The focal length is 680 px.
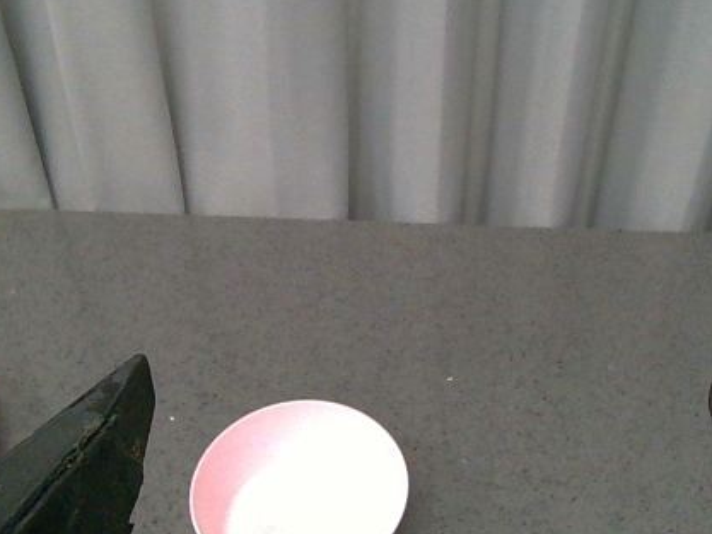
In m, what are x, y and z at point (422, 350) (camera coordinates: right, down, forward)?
(0.053, 0.066, 0.549)

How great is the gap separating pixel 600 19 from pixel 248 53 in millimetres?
326

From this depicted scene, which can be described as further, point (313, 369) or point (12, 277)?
point (12, 277)

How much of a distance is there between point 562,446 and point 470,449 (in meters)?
0.06

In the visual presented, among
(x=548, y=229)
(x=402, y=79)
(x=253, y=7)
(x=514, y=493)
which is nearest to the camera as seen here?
(x=514, y=493)

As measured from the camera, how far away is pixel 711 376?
524 mm

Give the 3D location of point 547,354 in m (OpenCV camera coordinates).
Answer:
(0.152, 0.069, 0.544)

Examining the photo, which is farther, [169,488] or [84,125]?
[84,125]

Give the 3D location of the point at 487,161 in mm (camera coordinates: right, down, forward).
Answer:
(142, -115, 729)

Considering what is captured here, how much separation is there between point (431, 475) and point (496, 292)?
210 millimetres

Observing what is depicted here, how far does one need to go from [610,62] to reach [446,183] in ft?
0.66

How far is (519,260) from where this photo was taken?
65.6 cm

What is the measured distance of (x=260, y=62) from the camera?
2.053 ft

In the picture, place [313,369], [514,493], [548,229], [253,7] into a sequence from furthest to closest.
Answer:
[548,229]
[253,7]
[313,369]
[514,493]

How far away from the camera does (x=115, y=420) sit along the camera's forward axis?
0.09 metres

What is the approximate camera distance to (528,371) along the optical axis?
0.53m

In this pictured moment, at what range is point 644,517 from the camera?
16.66 inches

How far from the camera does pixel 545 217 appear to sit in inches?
28.45

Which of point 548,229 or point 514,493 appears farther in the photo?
point 548,229

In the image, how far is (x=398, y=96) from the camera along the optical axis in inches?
25.99

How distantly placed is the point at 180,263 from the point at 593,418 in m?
0.39

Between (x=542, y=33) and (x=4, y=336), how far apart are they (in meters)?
0.55

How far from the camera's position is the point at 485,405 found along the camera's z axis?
50.1 cm
